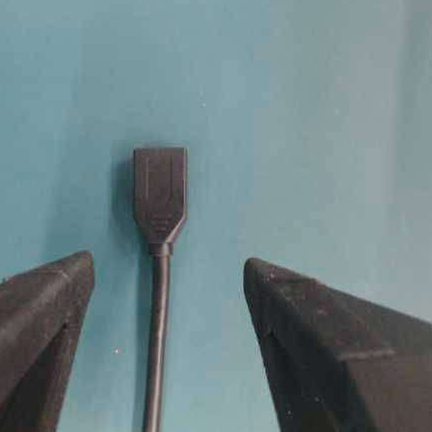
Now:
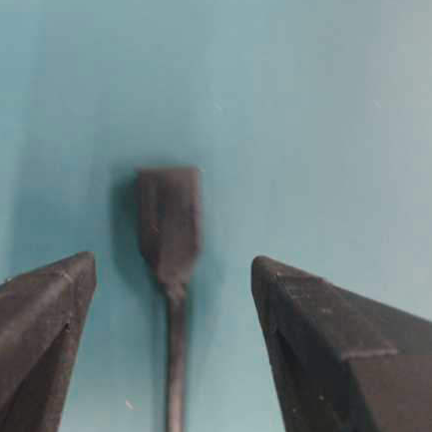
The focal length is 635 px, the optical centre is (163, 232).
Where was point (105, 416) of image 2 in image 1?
[117, 370]
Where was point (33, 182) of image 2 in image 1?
[61, 152]
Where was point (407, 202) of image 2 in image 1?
[394, 184]
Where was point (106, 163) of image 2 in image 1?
[127, 138]
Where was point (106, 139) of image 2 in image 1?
[128, 117]
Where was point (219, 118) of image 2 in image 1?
[229, 103]
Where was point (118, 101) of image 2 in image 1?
[140, 84]
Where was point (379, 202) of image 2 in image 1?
[369, 183]
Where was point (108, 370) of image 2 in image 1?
[121, 326]
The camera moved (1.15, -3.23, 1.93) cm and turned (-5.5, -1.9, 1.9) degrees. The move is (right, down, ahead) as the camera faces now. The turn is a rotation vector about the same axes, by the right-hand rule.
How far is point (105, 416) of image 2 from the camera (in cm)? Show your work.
In image 1: (117, 370)
Lens distortion: small
Corrected for the turn = (117, 370) rotated by (5.5, 1.9, -1.9) degrees = (142, 308)
Parallax in y = 308 − 416 = -108 px
Pixels from centre = 308 − 232 = 76 px
Depth = (focal length × move down − pixels from centre × move ahead) / parallax = (635 × (-3.23) − 76 × 1.93) / (-108) = (-2051.05 − 146.68) / (-108) = -2197.73 / (-108) = 20.3 cm
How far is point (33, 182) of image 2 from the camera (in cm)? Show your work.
In image 1: (61, 152)
Lens distortion: small
Corrected for the turn = (61, 152) rotated by (5.5, 1.9, -1.9) degrees = (77, 93)
Parallax in y = 93 − 182 = -89 px
Pixels from centre = 93 − 232 = -139 px
Depth = (focal length × move down − pixels from centre × move ahead) / parallax = (635 × (-3.23) − (-139) × 1.93) / (-89) = (-2051.05 − (-268.27)) / (-89) = -1782.78 / (-89) = 20.0 cm
